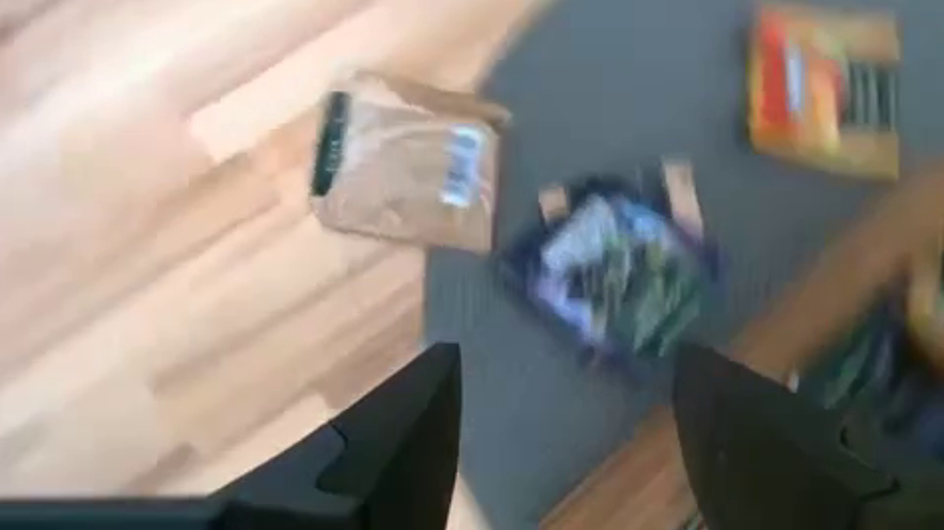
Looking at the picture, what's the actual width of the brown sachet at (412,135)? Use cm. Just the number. 7.2
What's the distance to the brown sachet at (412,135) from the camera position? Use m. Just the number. 0.256
